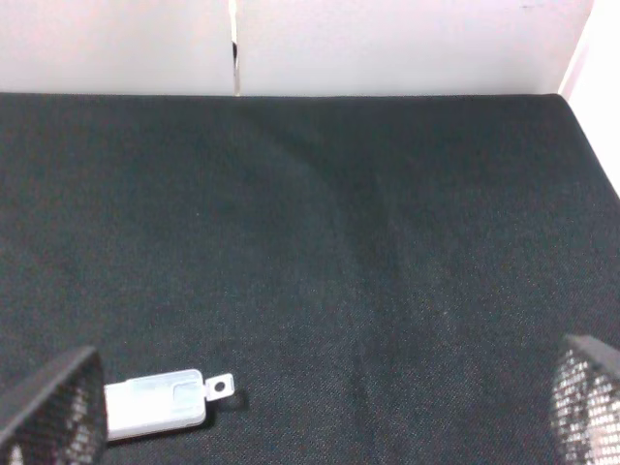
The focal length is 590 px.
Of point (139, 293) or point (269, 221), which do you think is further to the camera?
point (269, 221)

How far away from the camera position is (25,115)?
609mm

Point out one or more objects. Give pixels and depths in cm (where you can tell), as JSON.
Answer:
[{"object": "clear plastic case", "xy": [160, 404]}, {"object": "white wall", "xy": [387, 44], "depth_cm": 65.0}]

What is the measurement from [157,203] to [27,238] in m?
0.109

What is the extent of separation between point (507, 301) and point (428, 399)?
117 millimetres

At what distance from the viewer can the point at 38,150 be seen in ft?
1.882

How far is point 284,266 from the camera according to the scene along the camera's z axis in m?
0.492

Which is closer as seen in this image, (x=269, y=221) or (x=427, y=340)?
(x=427, y=340)

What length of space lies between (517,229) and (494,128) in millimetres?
152

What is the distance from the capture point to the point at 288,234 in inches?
20.37

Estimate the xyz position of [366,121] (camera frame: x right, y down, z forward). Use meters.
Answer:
(0.059, -0.121, 0.639)

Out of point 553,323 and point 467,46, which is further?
point 467,46

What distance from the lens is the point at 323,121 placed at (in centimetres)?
63.5

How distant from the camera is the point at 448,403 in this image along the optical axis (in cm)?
41.6

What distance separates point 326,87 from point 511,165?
0.223m

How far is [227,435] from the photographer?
1.280 feet

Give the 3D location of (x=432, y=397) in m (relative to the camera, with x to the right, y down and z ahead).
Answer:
(0.085, 0.116, 0.418)

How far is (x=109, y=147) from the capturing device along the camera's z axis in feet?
1.914
